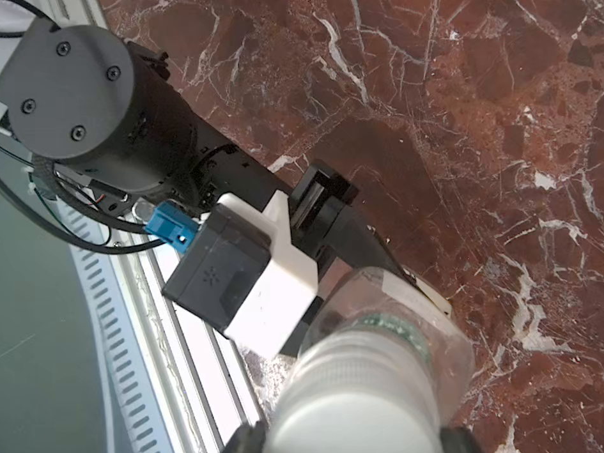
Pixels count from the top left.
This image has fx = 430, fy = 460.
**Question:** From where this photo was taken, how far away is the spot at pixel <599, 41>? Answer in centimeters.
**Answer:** 39.5

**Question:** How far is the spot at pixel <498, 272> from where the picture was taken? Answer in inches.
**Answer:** 15.3

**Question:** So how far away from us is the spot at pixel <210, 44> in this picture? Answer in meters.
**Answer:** 0.521

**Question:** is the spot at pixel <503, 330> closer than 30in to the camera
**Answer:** yes

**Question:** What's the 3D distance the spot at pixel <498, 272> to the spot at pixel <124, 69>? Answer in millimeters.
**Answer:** 342

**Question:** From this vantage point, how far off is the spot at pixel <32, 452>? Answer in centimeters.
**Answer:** 48.5

